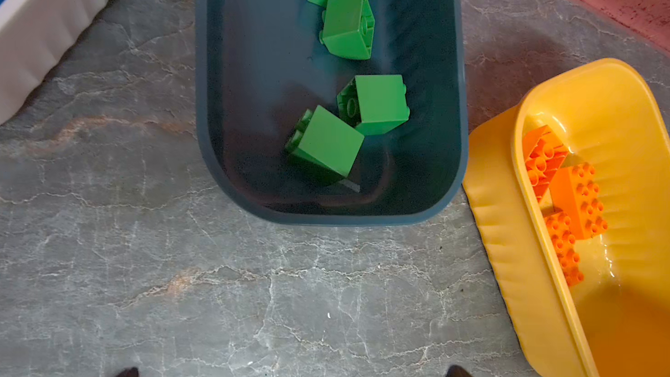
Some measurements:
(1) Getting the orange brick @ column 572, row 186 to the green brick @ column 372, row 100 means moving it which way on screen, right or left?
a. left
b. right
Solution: a
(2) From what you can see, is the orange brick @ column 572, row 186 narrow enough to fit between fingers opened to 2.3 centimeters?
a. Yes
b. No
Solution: b
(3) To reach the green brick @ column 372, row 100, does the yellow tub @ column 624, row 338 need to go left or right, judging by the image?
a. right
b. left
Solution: b
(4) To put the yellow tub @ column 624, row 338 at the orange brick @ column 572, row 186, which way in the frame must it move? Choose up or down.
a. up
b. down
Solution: a
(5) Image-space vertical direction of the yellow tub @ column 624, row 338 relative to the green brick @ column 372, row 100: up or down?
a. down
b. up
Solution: a
